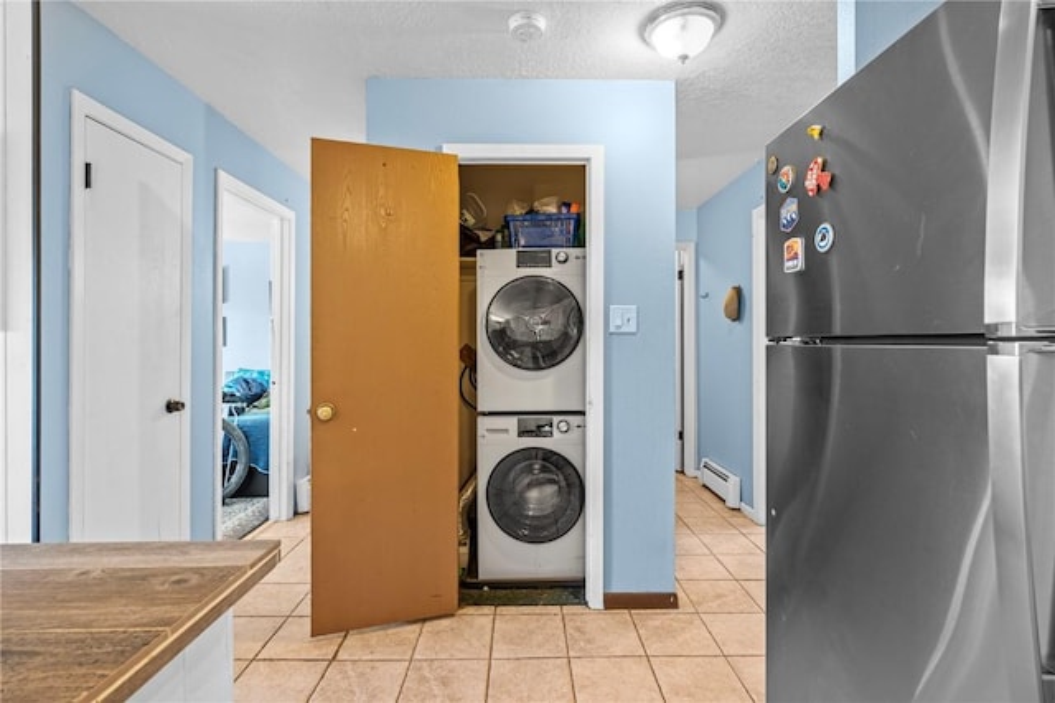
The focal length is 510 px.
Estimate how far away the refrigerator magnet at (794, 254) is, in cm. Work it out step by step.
Edge pixels: (793, 237), (793, 273)
Physical size ≈ 7.0 cm
Apparent size = 273 - 237 = 36 px
Distance from the camera = focal length · physical size / apparent size = 510 · 7.0 / 36 = 99.2 cm
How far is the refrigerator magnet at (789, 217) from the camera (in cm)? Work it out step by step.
Edge pixels: (788, 197), (788, 232)
Physical size ≈ 7.1 cm
Apparent size = 232 - 197 = 35 px
Distance from the camera = focal length · physical size / apparent size = 510 · 7.1 / 35 = 103.5 cm
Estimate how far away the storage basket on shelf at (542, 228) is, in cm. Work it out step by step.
Edge pixels: (507, 230), (579, 229)
Physical size ≈ 38.4 cm
Apparent size = √((579 - 507)² + (230 - 229)²) = 72 px
Distance from the camera = focal length · physical size / apparent size = 510 · 38.4 / 72 = 272.0 cm
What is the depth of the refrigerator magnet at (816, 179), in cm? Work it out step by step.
Edge pixels: (816, 156), (816, 195)
Physical size ≈ 7.1 cm
Apparent size = 195 - 156 = 39 px
Distance from the camera = focal length · physical size / apparent size = 510 · 7.1 / 39 = 92.8 cm
